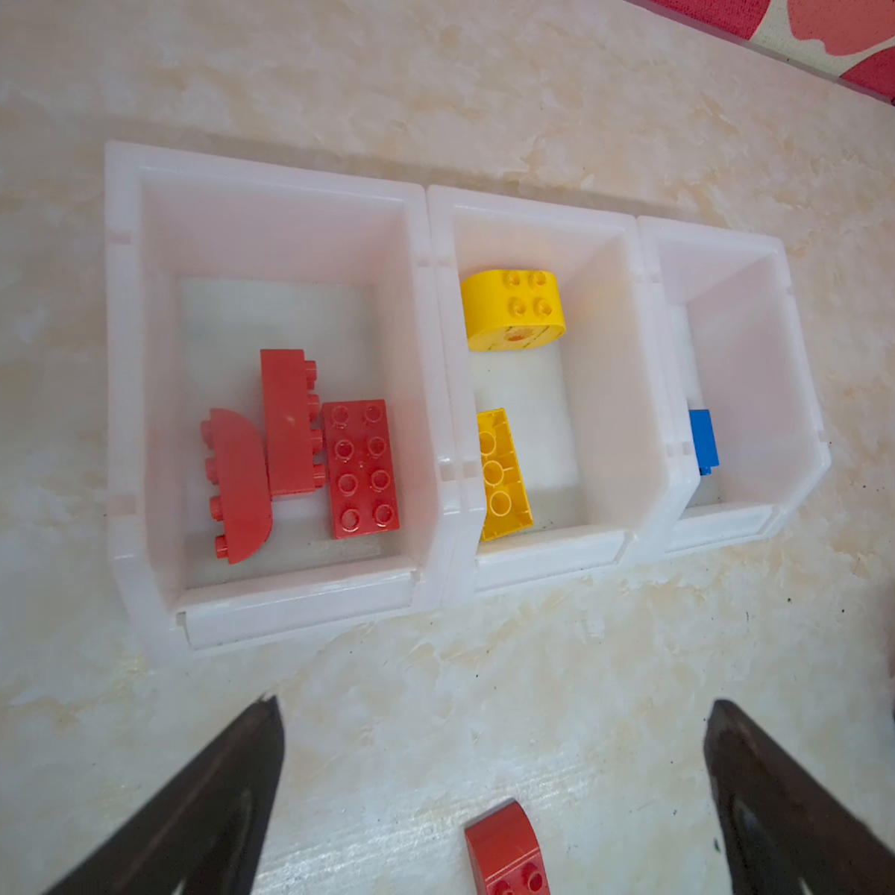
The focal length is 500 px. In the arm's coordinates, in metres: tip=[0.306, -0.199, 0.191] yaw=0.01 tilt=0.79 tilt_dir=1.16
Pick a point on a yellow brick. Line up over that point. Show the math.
Yellow brick: pixel (500, 472)
Going straight down, the gripper lands at: (354, 627)
Offset right in the image ≈ 0.072 m
Offset up in the image ≈ 0.075 m
Image right, in the arm's axes = (cos(yaw), sin(yaw)) = (cos(0.01), sin(0.01)) = (1.000, 0.010)
Image up, in the arm's axes = (-sin(yaw), cos(yaw)) = (-0.010, 1.000)
Move = offset right × image right + offset up × image up = 0.072 × (1.000, 0.010) + 0.075 × (-0.010, 1.000) = (0.071, 0.076) m
New position = tip + move = (0.306, -0.199) + (0.071, 0.076) = (0.377, -0.123) m
Distance to move = √(0.071² + 0.076²) = 0.104 m
Lined up before the move (within 0.02 m)? 0.104 ≥ 0.02, so no
